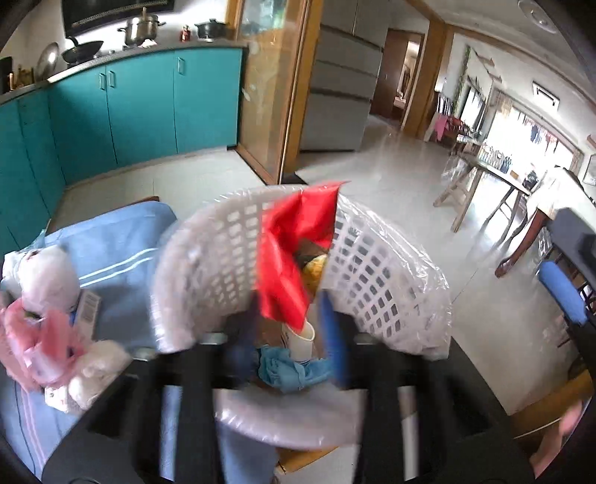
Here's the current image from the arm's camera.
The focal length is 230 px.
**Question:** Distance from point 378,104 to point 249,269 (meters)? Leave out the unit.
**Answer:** 4.39

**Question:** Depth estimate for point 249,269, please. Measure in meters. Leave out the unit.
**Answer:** 0.33

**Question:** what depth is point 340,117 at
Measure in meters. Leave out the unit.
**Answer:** 1.52

